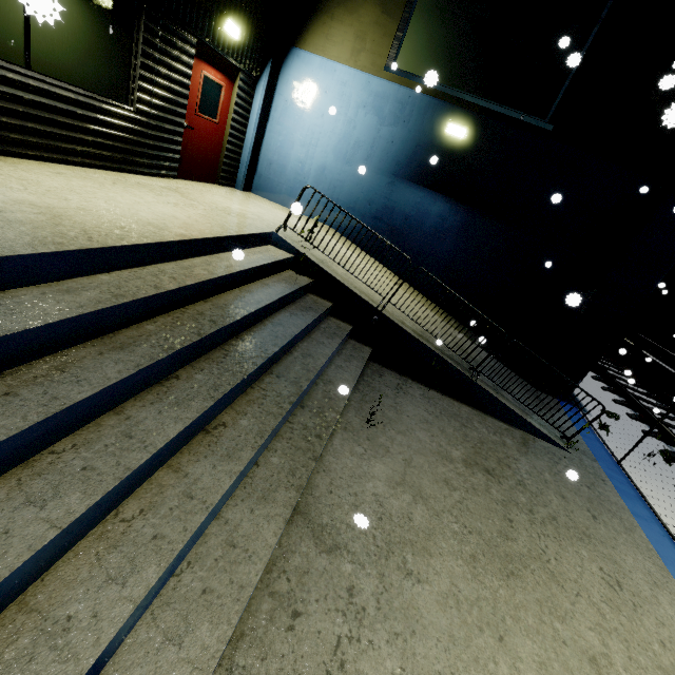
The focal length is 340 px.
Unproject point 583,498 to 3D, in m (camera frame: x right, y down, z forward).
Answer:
(3.59, 2.35, 4.92)

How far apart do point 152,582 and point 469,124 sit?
9433 millimetres

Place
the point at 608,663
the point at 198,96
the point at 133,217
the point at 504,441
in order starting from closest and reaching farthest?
the point at 608,663 < the point at 133,217 < the point at 504,441 < the point at 198,96

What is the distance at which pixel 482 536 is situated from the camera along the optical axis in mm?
3633

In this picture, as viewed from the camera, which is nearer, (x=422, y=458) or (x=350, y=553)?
(x=350, y=553)

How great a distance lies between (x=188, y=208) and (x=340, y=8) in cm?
635

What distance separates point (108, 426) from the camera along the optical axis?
7.72 ft

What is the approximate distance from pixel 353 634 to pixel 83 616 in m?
1.74

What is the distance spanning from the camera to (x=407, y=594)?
2.81m

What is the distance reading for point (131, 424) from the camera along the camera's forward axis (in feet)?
7.99

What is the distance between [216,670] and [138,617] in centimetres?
59

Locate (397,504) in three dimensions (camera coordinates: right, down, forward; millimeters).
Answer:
(635, 1782, 3598)

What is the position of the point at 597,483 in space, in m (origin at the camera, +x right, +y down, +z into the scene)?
(4.17, 2.34, 5.41)

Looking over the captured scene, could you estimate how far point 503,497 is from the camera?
4312 millimetres

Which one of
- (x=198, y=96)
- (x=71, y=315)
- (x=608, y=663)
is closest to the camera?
(x=71, y=315)

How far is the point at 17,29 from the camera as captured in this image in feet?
13.1

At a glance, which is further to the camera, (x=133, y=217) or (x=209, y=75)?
(x=209, y=75)

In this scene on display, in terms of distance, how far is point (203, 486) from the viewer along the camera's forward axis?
2.48m

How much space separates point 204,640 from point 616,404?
11189mm

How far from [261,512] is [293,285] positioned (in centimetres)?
363

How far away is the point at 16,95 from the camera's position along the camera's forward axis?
13.6 feet

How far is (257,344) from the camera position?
159 inches

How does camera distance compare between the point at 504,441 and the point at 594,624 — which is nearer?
the point at 594,624
